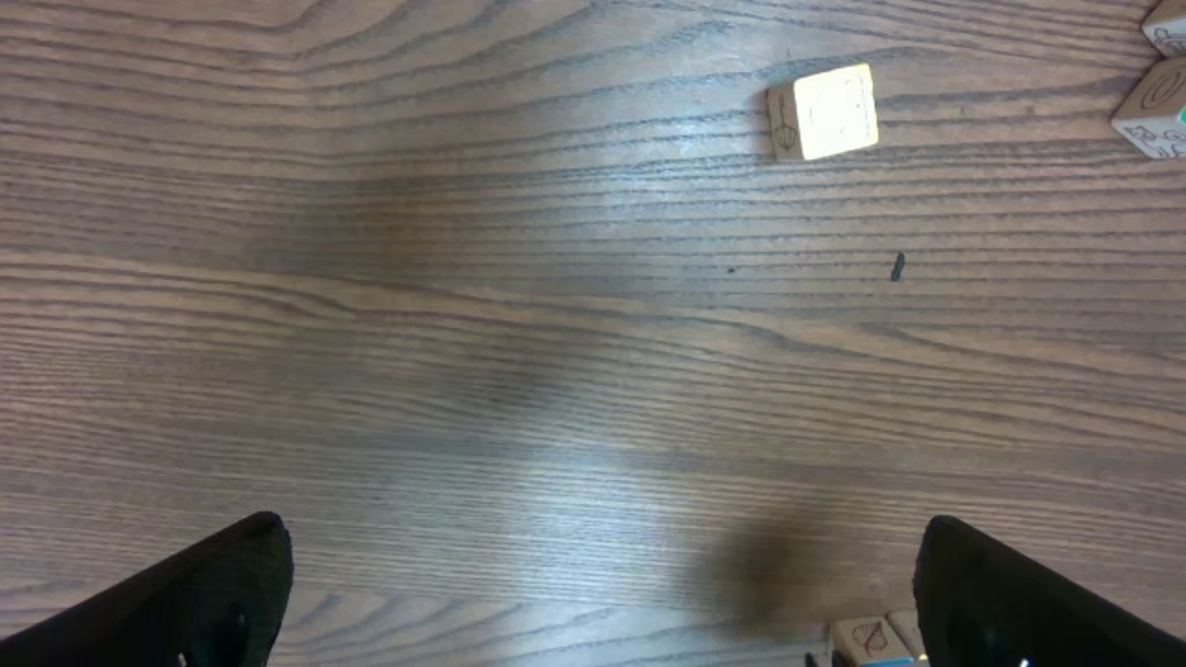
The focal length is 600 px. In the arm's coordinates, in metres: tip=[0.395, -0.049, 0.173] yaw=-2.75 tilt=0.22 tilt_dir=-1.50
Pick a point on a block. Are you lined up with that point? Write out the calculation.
Block: pixel (821, 108)
Going straight down, the gripper lands at: (565, 310)
Error right in the picture ≈ 0.094 m
Error up in the picture ≈ 0.084 m
Picture right, in the arm's axes = (cos(yaw), sin(yaw)) = (cos(-2.75), sin(-2.75)) = (-0.924, -0.382)
Picture up, in the arm's axes = (-sin(yaw), cos(yaw)) = (0.382, -0.924)
Move = error right × picture right + error up × picture up = 0.094 × (-0.924, -0.382) + 0.084 × (0.382, -0.924) = (-0.055, -0.114) m
Goal = tip + move = (0.395, -0.049) + (-0.055, -0.114) = (0.340, -0.163) m
Distance to move = √((-0.055)² + (-0.114)²) = 0.127 m
Lined up (within 0.02 m)? 0.127 ≥ 0.02, so no
